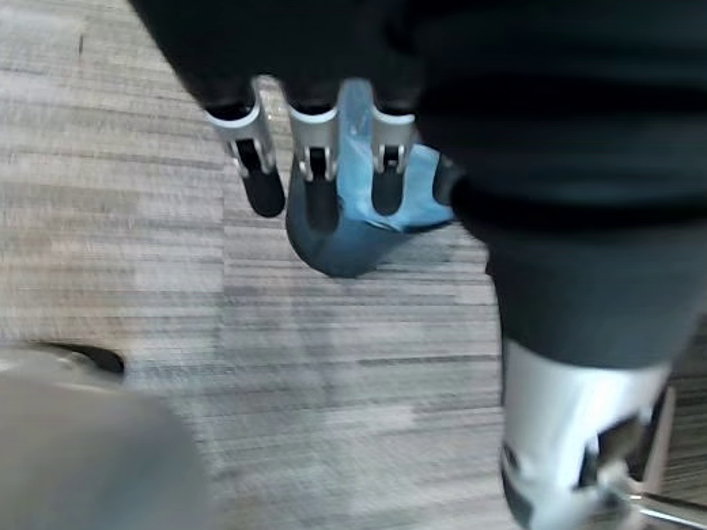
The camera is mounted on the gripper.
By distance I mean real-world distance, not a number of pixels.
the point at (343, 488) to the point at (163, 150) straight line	21.2 inches
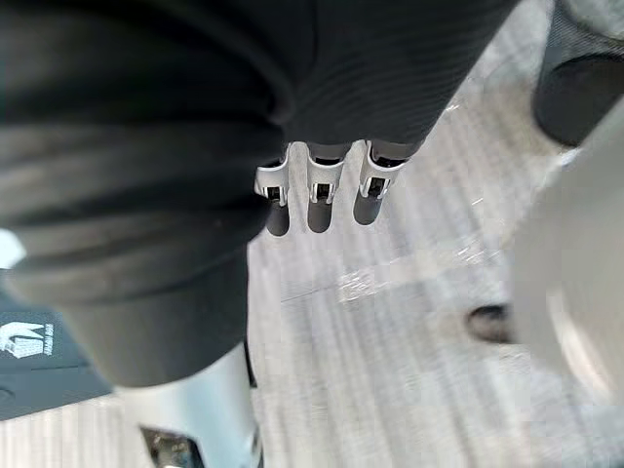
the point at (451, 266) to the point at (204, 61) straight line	23.5 inches
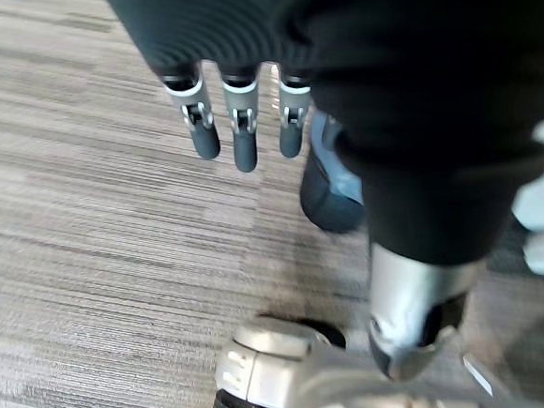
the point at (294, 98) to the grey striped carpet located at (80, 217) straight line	24.5 inches
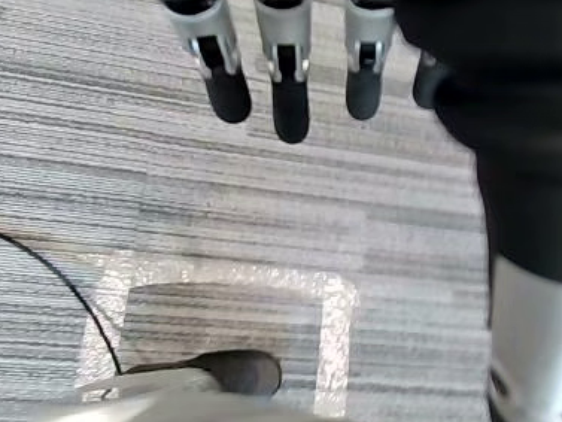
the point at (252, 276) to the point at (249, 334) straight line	2.8 inches
